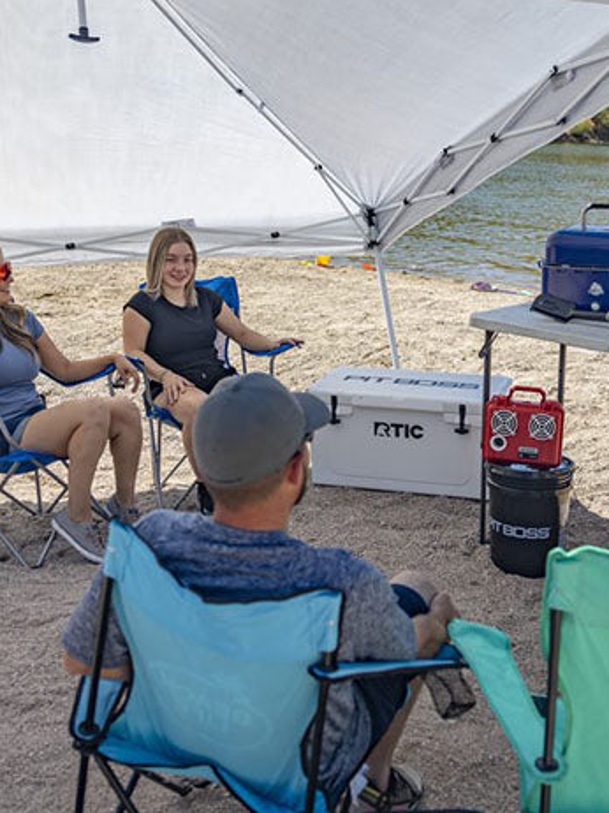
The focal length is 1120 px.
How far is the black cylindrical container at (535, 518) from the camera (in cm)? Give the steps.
Edge pixels: (529, 466), (529, 578)
Actual size ≈ 36.6 cm
Apparent size = 578 - 466 = 112 px
Depth = focal length · actual size / apparent size = 1120 · 36.6 / 112 = 366.0 cm
